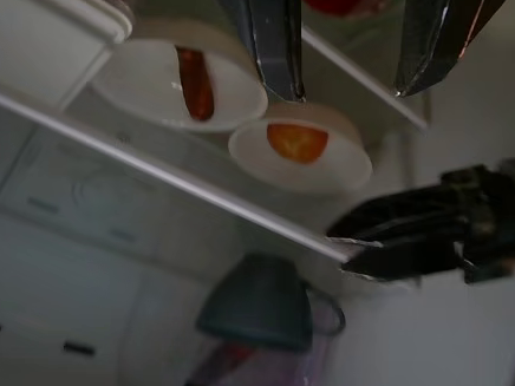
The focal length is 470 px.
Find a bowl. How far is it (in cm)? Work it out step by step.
Location: (343, 168)
Opposite edges: (229, 148), (363, 148)
Apparent size = 363 − 229 = 134 px
Physical size ≈ 16.3 cm
Depth = focal length × physical size ÷ apparent size = 470 × 16.3 ÷ 134 = 57.2 cm
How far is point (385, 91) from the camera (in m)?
0.523
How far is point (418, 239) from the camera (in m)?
0.256
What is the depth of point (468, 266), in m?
0.266
